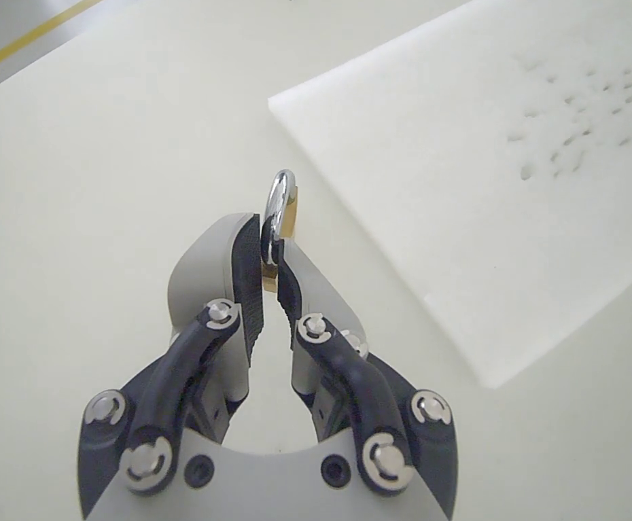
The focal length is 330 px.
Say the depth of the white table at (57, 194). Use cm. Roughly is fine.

19 centimetres

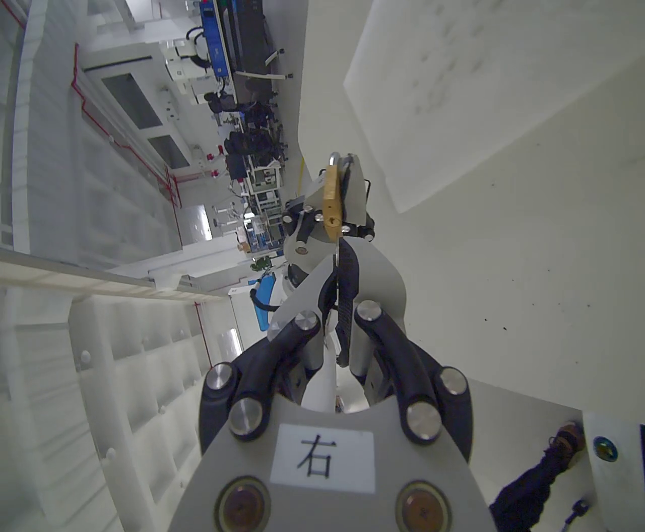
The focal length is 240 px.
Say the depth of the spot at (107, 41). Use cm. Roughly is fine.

337 centimetres

